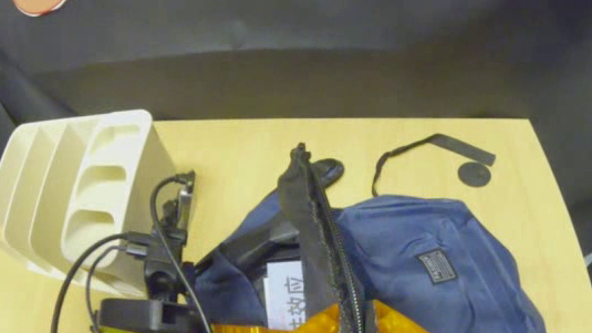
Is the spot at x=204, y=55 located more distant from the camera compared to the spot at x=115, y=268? Yes
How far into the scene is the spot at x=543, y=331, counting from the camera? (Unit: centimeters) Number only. 29.1
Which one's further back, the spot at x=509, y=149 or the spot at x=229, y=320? spot at x=509, y=149
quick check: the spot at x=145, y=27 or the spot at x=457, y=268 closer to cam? spot at x=457, y=268
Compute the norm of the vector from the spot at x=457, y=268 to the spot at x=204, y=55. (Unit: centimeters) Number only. 58.8
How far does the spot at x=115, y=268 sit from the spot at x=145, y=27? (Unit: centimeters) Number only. 52.2
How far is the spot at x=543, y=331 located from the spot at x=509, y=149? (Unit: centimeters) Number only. 39.3
